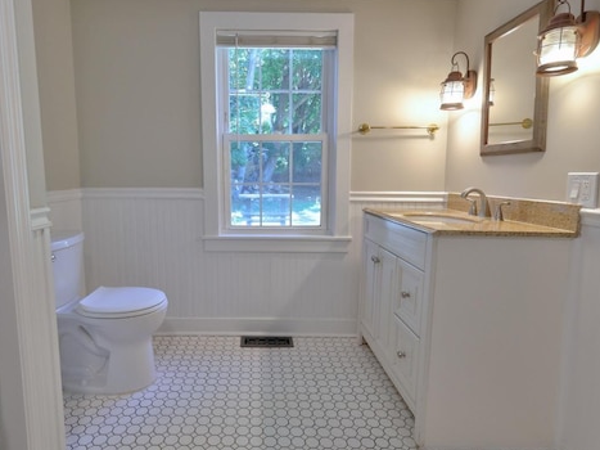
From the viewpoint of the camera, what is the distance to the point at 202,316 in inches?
95.8

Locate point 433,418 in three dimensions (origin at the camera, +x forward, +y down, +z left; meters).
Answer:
(1.56, 0.78, -0.53)

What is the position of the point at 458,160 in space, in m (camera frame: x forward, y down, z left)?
(2.33, -0.40, -0.94)

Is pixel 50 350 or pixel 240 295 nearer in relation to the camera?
pixel 50 350

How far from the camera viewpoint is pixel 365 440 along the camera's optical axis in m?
1.60

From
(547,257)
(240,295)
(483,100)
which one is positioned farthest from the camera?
(240,295)

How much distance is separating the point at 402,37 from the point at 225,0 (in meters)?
1.11

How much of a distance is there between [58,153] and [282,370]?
5.83 ft

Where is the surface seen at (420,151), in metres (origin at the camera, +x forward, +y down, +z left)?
(2.45, -0.48, -0.76)

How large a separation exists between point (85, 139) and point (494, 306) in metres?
2.35

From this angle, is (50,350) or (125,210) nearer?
(50,350)

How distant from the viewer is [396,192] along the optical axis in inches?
97.6

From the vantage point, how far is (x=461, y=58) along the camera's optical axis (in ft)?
7.47

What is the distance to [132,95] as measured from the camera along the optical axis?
2160mm

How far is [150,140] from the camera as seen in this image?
2224mm

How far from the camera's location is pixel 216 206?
7.62ft

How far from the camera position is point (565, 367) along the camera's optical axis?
1.57m

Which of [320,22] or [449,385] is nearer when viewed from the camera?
[449,385]

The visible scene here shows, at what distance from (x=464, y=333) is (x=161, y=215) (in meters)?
1.80

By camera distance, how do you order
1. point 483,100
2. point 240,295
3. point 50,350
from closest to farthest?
point 50,350
point 483,100
point 240,295

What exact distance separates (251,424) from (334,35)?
2.21 metres

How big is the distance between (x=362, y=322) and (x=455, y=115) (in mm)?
1400

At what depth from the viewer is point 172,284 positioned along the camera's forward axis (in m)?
2.38
